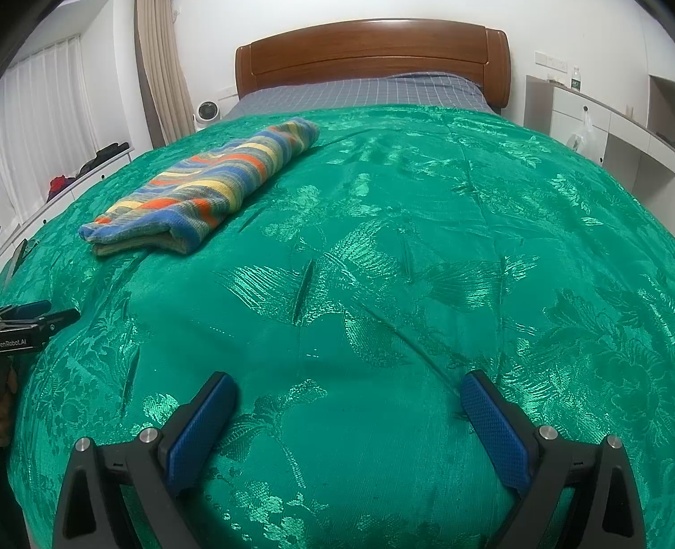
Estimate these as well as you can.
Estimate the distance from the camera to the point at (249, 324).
11.3 centimetres

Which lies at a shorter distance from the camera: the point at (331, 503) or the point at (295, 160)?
the point at (331, 503)

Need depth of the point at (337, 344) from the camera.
10.4 centimetres

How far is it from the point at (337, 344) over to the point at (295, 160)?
23.9 centimetres

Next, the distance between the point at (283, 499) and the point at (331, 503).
1.4 centimetres

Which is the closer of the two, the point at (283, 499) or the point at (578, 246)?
the point at (283, 499)

